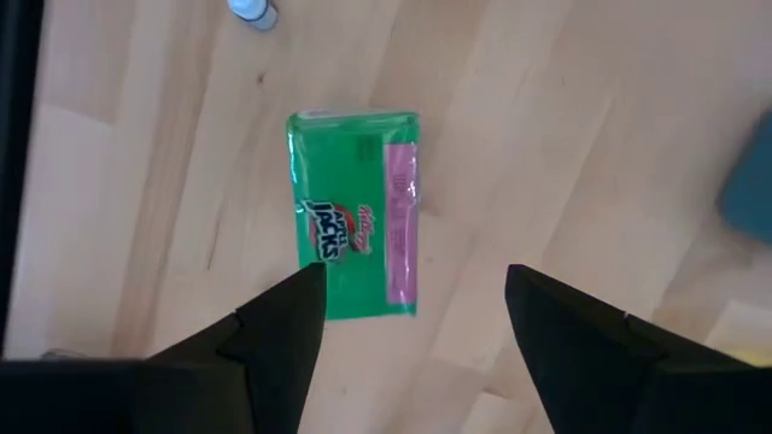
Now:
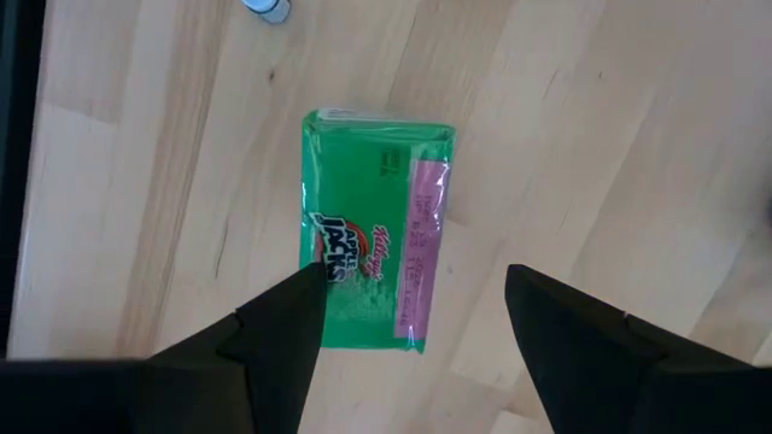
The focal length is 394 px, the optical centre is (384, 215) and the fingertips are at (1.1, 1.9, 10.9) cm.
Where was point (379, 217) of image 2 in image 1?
[362, 197]
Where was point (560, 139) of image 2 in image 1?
[529, 136]
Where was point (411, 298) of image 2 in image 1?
[399, 265]
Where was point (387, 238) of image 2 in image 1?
[371, 215]
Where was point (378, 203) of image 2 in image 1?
[359, 185]
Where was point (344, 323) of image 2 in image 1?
[339, 296]
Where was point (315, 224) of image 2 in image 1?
[307, 210]
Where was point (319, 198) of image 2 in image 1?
[308, 187]
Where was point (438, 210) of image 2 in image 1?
[413, 186]
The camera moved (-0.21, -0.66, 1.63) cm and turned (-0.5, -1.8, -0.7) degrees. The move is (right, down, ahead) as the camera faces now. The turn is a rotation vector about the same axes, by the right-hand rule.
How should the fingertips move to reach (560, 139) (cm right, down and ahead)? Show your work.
Match in image 1: (529, 136)
Lens distortion: small
Without the rotation = (529, 136) rotated by (0.5, 1.8, 0.7) degrees = (544, 133)
Disparity in x = 544 - 560 = -16 px
Pixels from centre = 544 - 384 = 160 px
Depth = (focal length × move right - pixels from centre × move ahead) / disparity = (394 × (-0.21) - 160 × 1.63) / (-16) = (-82.74 - 260.8) / (-16) = -343.54 / (-16) = 21.5 cm
Right of the camera = (x - centre x) × depth / focal length = (560 - 384) × 21.5 / 394 = 9.6 cm
Down from the camera = (y - centre y) × depth / focal length = (139 - 215) × 21.5 / 394 = -4.1 cm
From the fingertips = (right, down, depth) - fingertips = (9.6, -4.1, 21.5) - (1.1, 1.9, 10.9) = (8.5, -6.0, 10.6) cm
Between the fingers? no
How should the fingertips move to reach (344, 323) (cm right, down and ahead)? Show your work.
Match in image 1: (339, 296)
Lens distortion: small
Without the rotation = (339, 296) rotated by (0.5, 1.8, 0.7) degrees = (351, 292)
Disparity in y = 292 - 323 = -31 px
Pixels from centre = 292 - 215 = 77 px
Depth = (focal length × move down - pixels from centre × move ahead) / disparity = (394 × (-0.66) - 77 × 1.63) / (-31) = (-260.04 - 125.51) / (-31) = -385.55 / (-31) = 12.4 cm
Right of the camera = (x - centre x) × depth / focal length = (344 - 384) × 12.4 / 394 = -1.3 cm
Down from the camera = (y - centre y) × depth / focal length = (323 - 215) × 12.4 / 394 = 3.4 cm
From the fingertips = (right, down, depth) - fingertips = (-1.3, 3.4, 12.4) - (1.1, 1.9, 10.9) = (-2.4, 1.5, 1.5) cm
Between the fingers? no
